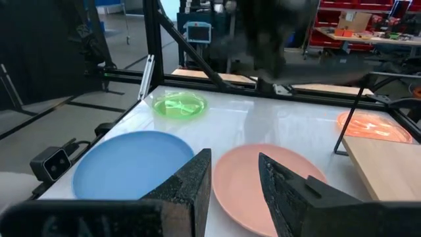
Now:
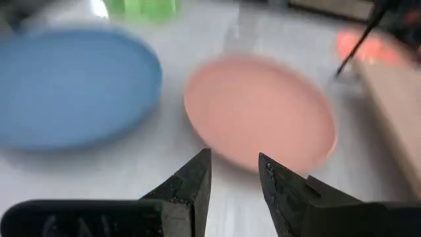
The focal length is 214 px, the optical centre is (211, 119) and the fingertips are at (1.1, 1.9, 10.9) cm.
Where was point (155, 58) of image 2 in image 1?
[188, 146]
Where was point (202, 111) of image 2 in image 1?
[224, 187]
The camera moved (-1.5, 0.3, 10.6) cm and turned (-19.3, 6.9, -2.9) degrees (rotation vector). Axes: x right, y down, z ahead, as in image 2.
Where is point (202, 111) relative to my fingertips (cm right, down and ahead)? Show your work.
Same point in image 1: (224, 187)
Lens distortion: small
Without the rotation = (224, 187) rotated by (19.3, -6.9, 2.9) degrees = (196, 113)
Disparity in x = 196 - 202 = -6 px, too small to triangulate
Depth ≈ 25.6 cm
Right of the camera = (x - centre x) · depth / focal length = (202 - 211) · 25.6 / 214 = -1.1 cm
Down from the camera = (y - centre y) · depth / focal length = (111 - 119) · 25.6 / 214 = -1.0 cm
Offset = (right, down, depth) - fingertips = (-1.1, -1.0, 25.6) - (1.1, 1.9, 10.9) = (-2.2, -2.9, 14.7) cm
If I closed now, would that point be between the fingertips? no
